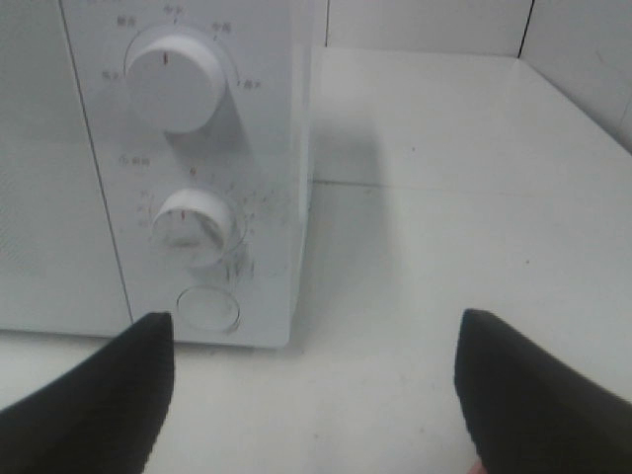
Tell me the distance between the surface at column 282, row 148 and the surface at column 196, row 364.
Options: 5 cm | 9 cm | 16 cm
16 cm
Tell me the distance between the surface at column 260, row 275 and the surface at column 425, row 204.
Options: 5 cm | 27 cm | 16 cm | 9 cm
27 cm
Tell me the distance between the surface at column 438, row 158 and the surface at column 331, row 357.
Options: 158 cm | 35 cm | 337 cm | 74 cm
35 cm
How far into the scene is the surface at column 438, row 158, counting from the camera?
Options: 13 cm | 6 cm | 59 cm | 28 cm
59 cm
In terms of depth, which comes first from the camera: the surface at column 351, row 191 or the surface at column 331, row 357?
Options: the surface at column 331, row 357 | the surface at column 351, row 191
the surface at column 331, row 357
From the camera, how far is the surface at column 425, row 204?
Options: 83 cm | 228 cm | 50 cm | 137 cm
50 cm
